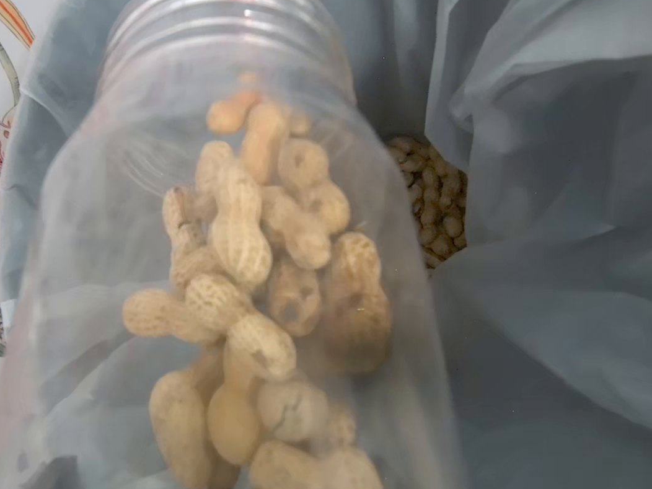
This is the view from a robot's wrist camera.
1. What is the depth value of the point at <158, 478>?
about 0.042 m
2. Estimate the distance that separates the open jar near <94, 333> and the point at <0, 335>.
about 0.347 m
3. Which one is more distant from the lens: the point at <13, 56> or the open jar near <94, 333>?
the point at <13, 56>
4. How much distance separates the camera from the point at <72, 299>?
about 0.048 m
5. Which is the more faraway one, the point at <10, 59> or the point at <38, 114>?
the point at <10, 59>
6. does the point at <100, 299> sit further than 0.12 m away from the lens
no
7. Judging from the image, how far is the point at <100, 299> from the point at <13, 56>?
about 0.337 m
